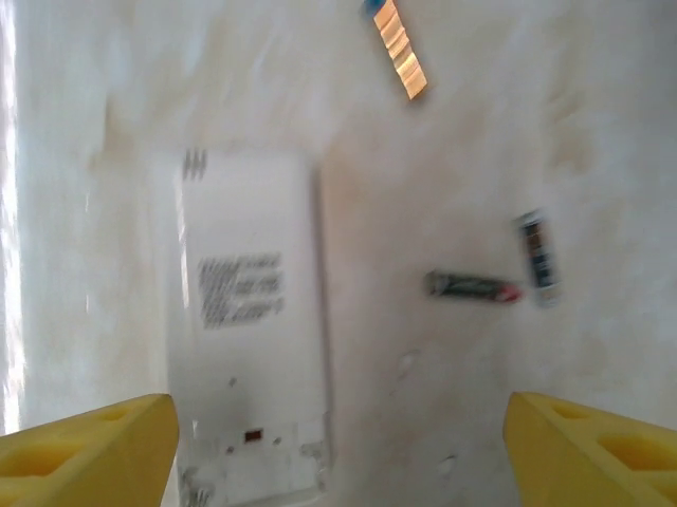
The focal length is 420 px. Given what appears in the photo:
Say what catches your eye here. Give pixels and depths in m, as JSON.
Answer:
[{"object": "face-down remote", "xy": [249, 317], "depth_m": 0.136}, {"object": "dark battery", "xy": [473, 286], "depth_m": 0.178}, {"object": "grey battery", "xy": [537, 257], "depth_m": 0.187}, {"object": "orange-gold battery", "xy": [400, 48], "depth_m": 0.164}]

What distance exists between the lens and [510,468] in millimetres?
190

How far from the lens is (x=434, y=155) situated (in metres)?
0.17

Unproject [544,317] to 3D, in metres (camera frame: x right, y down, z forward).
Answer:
(0.096, 0.028, 0.192)

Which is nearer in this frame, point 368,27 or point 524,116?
point 368,27

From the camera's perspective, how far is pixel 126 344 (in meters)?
0.14

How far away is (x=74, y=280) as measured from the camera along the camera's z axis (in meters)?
0.14

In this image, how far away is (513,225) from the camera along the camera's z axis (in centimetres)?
18.6

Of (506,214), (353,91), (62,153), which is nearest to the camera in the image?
(62,153)

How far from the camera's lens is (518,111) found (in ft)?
0.60

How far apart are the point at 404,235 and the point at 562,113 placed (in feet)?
0.32

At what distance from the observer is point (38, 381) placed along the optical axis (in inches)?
5.27

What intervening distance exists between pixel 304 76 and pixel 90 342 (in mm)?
121

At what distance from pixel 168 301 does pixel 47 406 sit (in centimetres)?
5.6

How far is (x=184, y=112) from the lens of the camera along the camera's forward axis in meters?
0.14

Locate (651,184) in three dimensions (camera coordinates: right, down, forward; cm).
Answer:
(15.9, -3.8, 20.9)

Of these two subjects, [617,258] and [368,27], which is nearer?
[368,27]

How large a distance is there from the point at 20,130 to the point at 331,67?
0.351 feet
